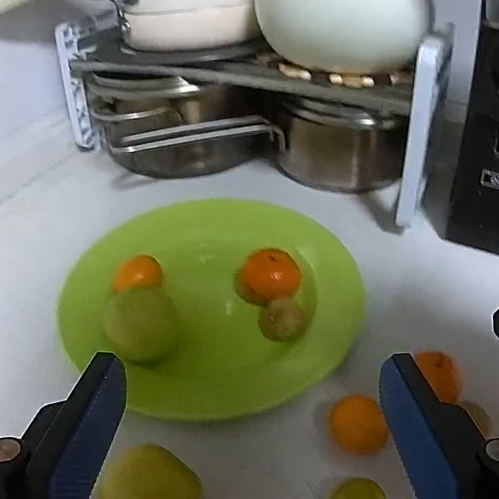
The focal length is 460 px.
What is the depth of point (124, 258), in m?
0.368
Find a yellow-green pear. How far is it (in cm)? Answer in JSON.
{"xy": [150, 489], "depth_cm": 18.5}
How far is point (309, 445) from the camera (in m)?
0.248
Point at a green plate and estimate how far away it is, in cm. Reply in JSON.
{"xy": [318, 363], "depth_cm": 27.5}
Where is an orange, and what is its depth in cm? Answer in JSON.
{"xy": [357, 422], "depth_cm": 23.0}
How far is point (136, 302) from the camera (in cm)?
27.5
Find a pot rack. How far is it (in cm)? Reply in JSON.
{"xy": [251, 72], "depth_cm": 38.4}
